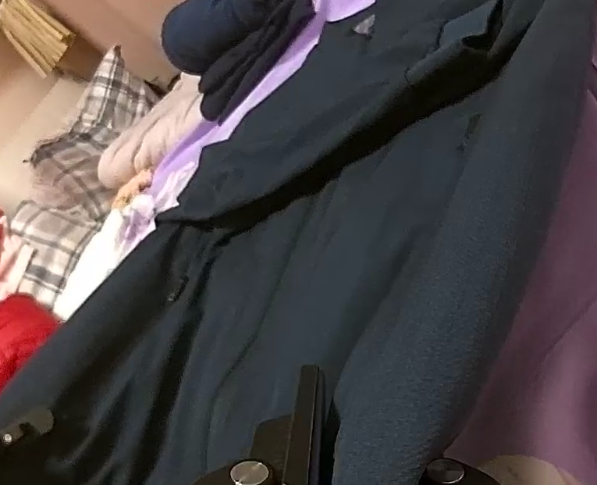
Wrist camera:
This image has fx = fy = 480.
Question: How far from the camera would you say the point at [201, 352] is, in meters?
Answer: approximately 0.323 m

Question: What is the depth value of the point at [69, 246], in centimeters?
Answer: approximately 113.3 cm

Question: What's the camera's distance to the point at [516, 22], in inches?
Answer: approximately 10.2 in

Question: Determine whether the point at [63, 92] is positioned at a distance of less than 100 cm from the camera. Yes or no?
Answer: no

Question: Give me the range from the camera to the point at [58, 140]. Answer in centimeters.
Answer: approximately 125.0 cm

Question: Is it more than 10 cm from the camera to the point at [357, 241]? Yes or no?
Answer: yes

